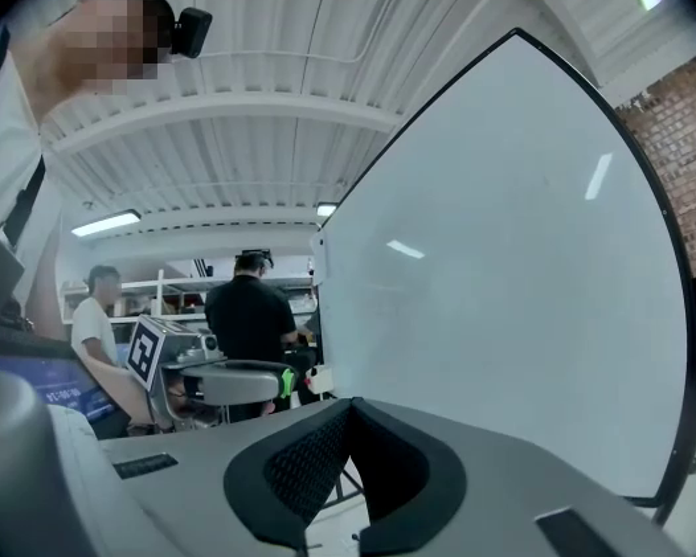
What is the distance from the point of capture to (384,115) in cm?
174.8

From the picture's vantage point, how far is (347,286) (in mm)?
939

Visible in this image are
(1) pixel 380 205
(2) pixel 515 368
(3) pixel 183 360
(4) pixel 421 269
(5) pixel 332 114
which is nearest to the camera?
(3) pixel 183 360

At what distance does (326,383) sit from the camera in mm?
1024

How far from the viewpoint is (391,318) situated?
66.0 cm

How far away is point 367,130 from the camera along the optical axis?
2042 millimetres

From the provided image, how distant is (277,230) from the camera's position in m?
3.680

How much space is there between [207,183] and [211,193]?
256 mm

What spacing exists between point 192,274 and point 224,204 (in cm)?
321.1

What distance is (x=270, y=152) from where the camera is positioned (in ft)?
7.159

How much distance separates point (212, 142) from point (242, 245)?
1940mm

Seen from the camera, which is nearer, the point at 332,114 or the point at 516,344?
the point at 516,344

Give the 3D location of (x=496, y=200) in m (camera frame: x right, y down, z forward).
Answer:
(0.321, -0.176, 0.362)

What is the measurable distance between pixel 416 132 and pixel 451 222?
0.358m

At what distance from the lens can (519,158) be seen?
12.11 inches

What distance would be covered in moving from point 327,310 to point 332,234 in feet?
1.416

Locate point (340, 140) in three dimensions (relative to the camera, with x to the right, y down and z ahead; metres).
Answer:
(-0.097, -1.654, 2.168)

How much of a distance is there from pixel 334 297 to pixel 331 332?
20.7 cm

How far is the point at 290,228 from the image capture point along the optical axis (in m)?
3.754

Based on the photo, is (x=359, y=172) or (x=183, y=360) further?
(x=359, y=172)

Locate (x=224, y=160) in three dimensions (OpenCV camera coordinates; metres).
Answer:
(-1.553, -1.499, 2.131)

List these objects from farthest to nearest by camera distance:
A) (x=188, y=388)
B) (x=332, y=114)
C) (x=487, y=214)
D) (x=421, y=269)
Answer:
(x=332, y=114), (x=421, y=269), (x=487, y=214), (x=188, y=388)

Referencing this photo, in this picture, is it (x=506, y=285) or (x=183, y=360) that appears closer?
(x=183, y=360)
